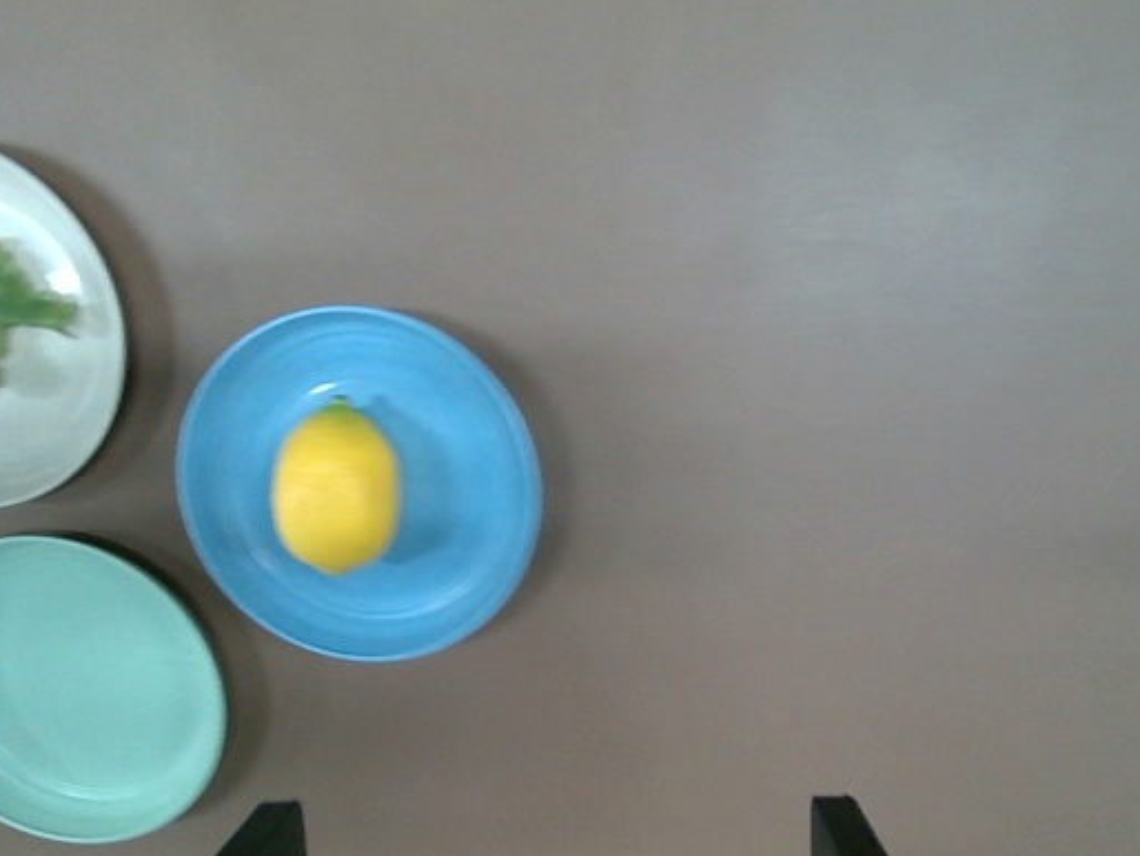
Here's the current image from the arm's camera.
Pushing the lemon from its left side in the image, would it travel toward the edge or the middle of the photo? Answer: the middle
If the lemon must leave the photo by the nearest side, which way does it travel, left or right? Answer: left
